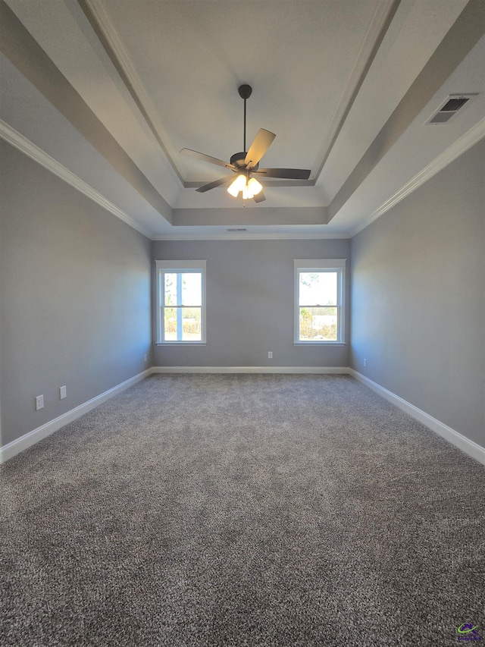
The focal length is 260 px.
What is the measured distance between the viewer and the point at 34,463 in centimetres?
203

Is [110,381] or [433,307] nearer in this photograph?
[433,307]

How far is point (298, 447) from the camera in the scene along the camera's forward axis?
7.40 ft

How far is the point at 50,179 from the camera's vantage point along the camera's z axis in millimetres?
2471

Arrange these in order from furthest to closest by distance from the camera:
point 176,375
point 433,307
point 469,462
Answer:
point 176,375, point 433,307, point 469,462

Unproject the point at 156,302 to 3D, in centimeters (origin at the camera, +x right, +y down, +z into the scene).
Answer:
(-168, -41, 499)

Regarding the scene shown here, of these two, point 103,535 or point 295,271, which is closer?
point 103,535

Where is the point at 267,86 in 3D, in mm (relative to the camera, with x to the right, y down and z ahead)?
(227, -2111, 2281)

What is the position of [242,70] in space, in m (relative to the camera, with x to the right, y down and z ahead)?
(0.00, -2.09, 2.11)

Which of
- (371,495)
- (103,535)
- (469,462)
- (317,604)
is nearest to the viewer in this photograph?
(317,604)

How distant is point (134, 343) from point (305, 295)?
10.7 ft

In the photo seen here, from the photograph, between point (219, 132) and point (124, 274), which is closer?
point (219, 132)

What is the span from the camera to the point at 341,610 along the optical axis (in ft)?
3.29

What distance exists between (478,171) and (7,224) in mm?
3845

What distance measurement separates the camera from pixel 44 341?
2.45m

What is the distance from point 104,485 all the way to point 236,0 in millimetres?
3327

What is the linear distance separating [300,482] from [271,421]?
1.03 m

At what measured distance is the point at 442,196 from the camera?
247 centimetres

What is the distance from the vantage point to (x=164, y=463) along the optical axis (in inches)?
79.9

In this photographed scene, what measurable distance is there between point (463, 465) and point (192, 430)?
7.58 ft

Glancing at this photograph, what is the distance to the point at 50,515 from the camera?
1493 millimetres

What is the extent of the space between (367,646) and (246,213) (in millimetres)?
4601

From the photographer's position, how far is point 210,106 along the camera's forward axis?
8.14 ft
